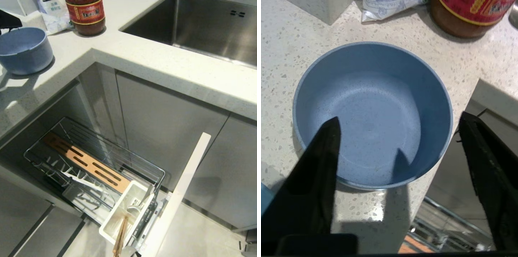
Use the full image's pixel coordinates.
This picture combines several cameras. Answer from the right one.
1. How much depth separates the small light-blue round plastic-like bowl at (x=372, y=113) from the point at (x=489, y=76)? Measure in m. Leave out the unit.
0.056
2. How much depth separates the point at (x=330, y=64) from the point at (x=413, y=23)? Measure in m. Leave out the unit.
0.091
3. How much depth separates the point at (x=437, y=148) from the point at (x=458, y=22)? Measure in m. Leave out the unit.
0.068
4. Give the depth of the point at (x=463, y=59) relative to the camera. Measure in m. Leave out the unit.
0.285
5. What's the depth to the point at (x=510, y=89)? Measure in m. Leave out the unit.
0.280
